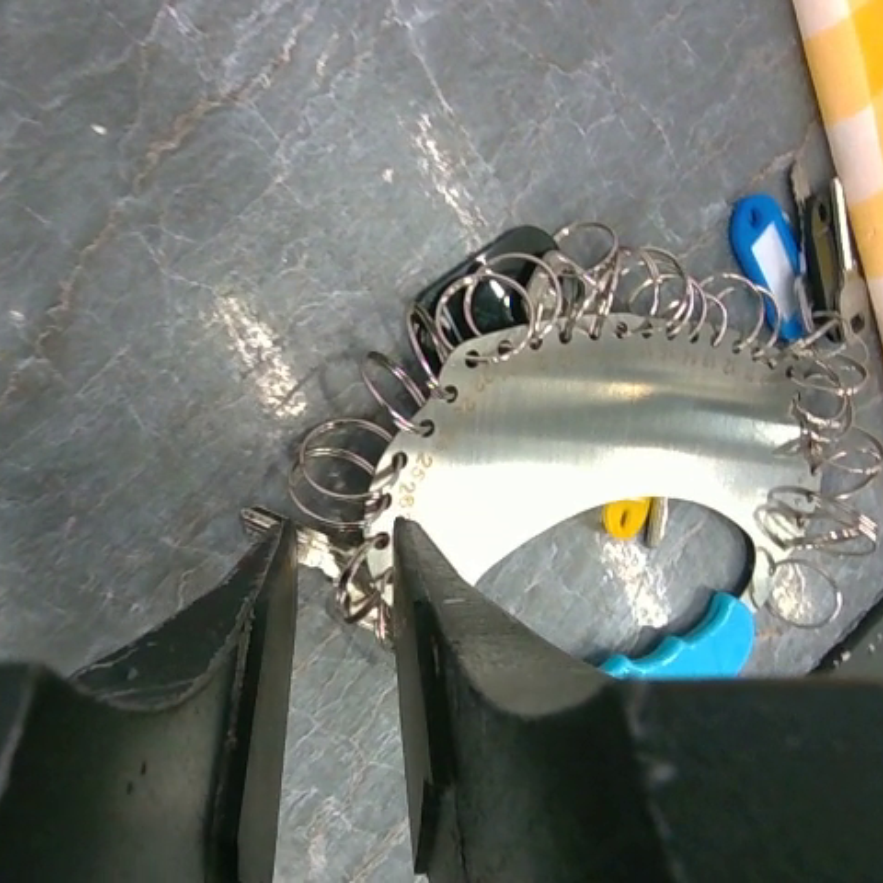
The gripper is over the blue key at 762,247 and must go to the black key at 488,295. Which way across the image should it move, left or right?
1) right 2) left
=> 2
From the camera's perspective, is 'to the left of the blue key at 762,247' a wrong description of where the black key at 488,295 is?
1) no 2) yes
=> 1
